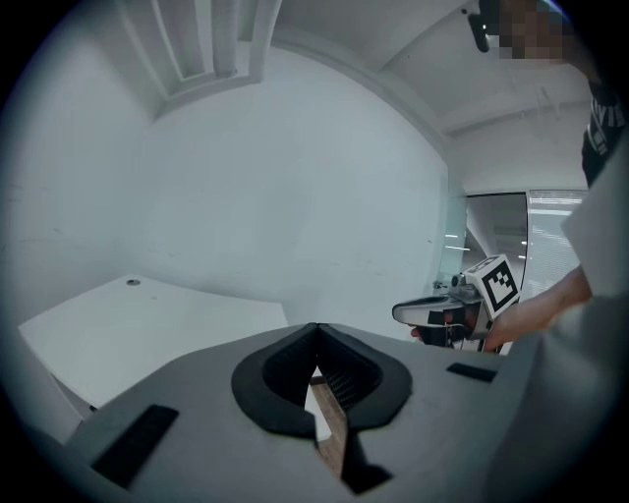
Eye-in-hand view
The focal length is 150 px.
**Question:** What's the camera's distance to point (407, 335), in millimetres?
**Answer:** 1370 millimetres.

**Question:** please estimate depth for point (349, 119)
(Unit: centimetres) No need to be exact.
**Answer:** Looks like 84 centimetres.

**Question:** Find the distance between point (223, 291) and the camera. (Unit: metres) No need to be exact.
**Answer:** Estimated at 0.68 metres.

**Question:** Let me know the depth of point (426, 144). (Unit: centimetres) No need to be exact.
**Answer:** Close to 122 centimetres.

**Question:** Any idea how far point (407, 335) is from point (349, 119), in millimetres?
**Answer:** About 2111 millimetres.

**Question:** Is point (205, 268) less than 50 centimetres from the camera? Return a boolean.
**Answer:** False

